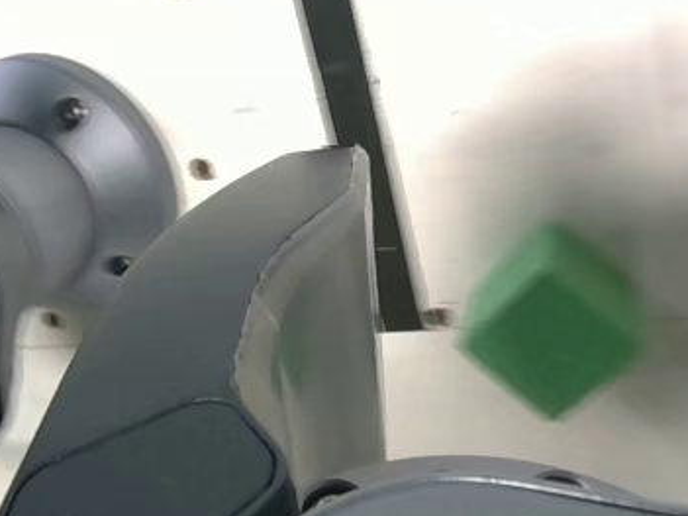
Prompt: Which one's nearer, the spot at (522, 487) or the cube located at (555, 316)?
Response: the spot at (522, 487)

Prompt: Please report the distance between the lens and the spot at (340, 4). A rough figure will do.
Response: roughly 24 centimeters

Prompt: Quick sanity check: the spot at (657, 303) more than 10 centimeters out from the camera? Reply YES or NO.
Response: YES

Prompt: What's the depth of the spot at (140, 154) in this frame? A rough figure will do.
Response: roughly 28 centimeters

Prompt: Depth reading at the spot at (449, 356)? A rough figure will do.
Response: roughly 29 centimeters

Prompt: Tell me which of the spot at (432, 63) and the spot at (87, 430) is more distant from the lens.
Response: the spot at (432, 63)

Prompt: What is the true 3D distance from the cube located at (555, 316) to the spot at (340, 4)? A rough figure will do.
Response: roughly 12 centimeters

